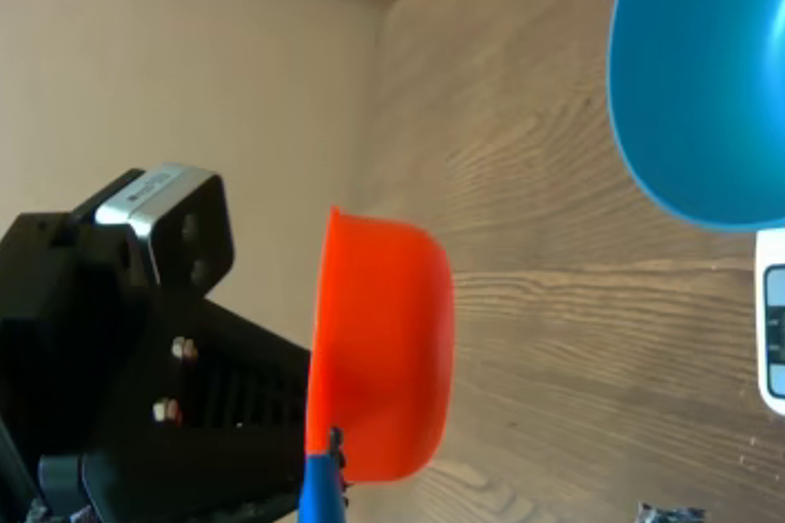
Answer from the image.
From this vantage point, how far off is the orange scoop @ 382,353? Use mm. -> That's 142 millimetres.
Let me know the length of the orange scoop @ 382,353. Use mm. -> About 55 millimetres.
